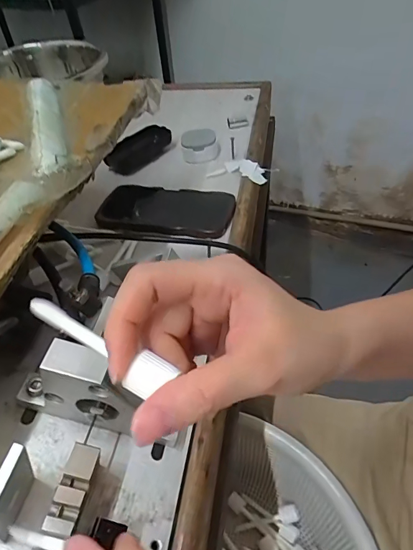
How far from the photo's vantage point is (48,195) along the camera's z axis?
27.0cm

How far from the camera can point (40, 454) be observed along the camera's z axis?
25.1cm

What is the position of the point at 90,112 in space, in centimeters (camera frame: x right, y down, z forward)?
(-10.7, -15.1, 36.4)

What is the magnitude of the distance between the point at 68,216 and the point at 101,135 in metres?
0.185

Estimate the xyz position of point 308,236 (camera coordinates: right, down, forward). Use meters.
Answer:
(0.415, -0.155, 1.594)

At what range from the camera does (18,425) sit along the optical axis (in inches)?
10.24

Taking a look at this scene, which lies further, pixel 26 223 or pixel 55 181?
pixel 55 181

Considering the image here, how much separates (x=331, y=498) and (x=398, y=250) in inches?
47.70

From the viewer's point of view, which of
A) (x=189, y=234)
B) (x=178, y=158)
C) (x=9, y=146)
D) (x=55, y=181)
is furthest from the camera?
(x=178, y=158)

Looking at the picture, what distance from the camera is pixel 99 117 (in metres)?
0.356

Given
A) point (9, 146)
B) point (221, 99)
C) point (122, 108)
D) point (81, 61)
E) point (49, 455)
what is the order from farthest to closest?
1. point (221, 99)
2. point (81, 61)
3. point (122, 108)
4. point (9, 146)
5. point (49, 455)

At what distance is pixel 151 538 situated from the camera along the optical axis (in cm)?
23.7

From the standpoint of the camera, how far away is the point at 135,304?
6.42 inches

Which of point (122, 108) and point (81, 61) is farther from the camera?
point (81, 61)

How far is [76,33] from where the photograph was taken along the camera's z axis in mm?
951

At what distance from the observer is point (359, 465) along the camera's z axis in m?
0.413

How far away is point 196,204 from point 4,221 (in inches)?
10.43

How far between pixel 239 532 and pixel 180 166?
1.645 ft

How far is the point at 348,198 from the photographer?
1.456 metres

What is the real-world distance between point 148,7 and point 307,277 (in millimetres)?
1050

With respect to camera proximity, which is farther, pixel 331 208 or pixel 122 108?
pixel 331 208

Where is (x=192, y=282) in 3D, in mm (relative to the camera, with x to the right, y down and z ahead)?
(-6, 3, 172)

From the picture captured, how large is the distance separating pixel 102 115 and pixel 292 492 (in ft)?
1.560
